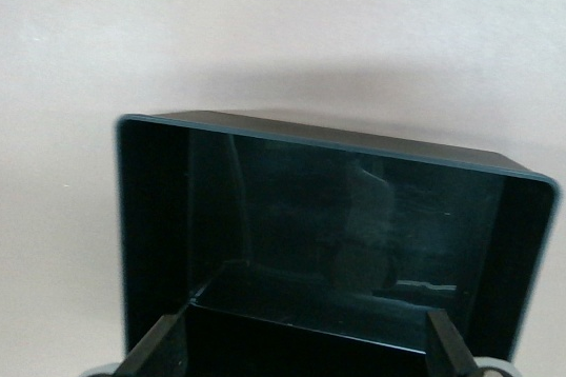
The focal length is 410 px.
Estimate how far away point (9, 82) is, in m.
0.435
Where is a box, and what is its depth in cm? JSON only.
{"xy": [307, 243], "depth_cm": 42.6}
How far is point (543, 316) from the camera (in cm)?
40.2
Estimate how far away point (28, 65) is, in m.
0.426
